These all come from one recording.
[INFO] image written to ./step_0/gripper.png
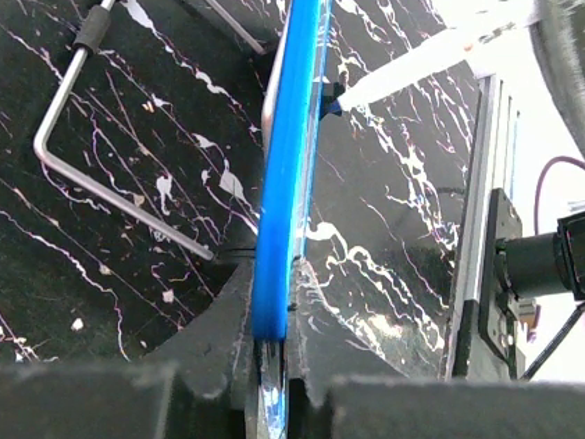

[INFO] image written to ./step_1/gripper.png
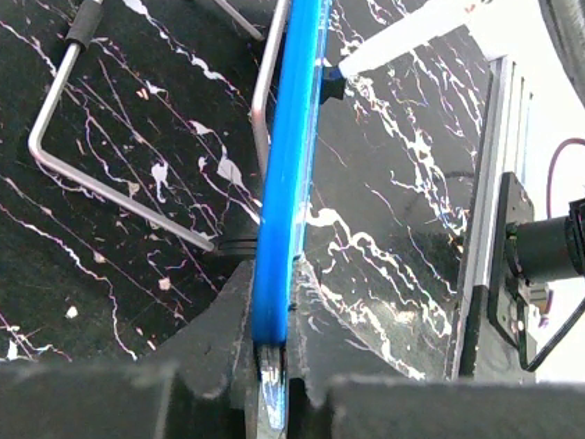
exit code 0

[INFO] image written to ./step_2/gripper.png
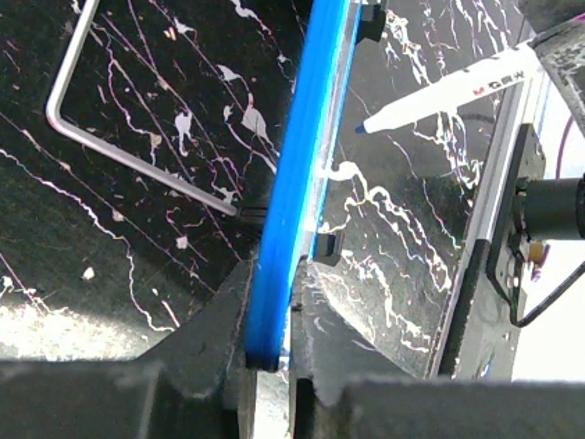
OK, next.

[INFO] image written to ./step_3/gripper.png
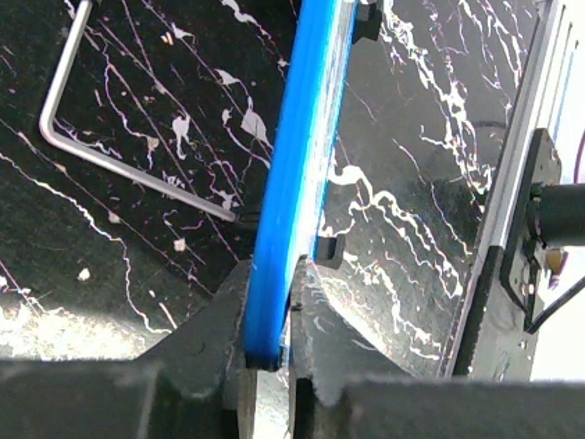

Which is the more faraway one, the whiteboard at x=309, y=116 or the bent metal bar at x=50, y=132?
bent metal bar
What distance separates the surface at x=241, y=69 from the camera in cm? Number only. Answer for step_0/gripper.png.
34.1
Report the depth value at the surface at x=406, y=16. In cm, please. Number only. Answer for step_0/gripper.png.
56.2
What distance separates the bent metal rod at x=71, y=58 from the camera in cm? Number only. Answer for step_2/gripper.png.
21.3
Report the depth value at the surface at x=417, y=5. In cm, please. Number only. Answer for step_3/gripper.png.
42.6
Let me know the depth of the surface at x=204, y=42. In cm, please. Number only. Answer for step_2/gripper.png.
26.8
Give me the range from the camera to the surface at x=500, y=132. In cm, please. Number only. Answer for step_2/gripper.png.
56.7
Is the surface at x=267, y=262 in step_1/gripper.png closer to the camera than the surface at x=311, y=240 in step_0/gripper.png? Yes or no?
Yes
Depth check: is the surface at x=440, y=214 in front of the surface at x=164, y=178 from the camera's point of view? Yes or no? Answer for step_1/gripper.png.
No
